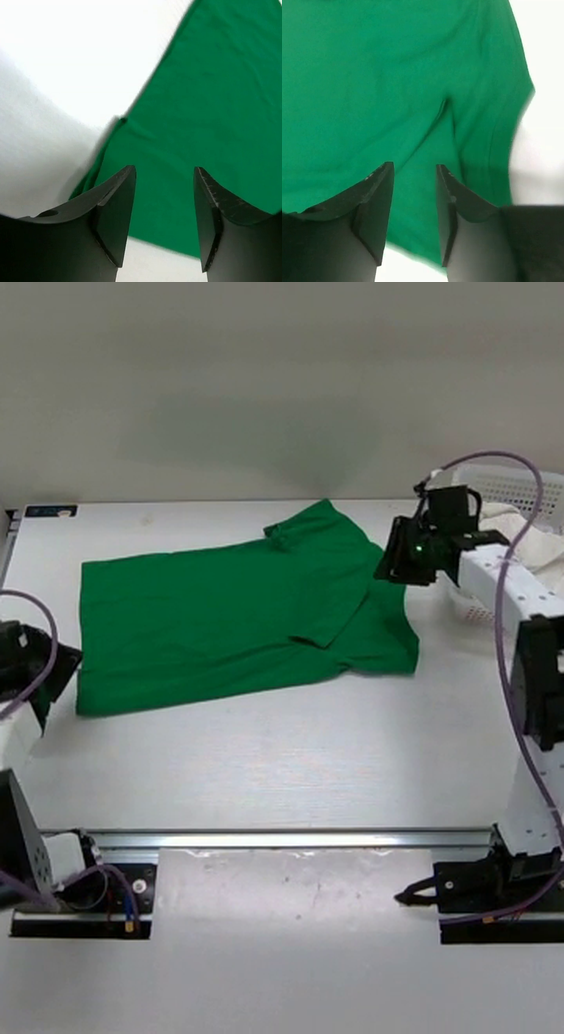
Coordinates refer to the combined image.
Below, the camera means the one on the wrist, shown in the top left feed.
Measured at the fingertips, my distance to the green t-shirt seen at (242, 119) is 19 centimeters.
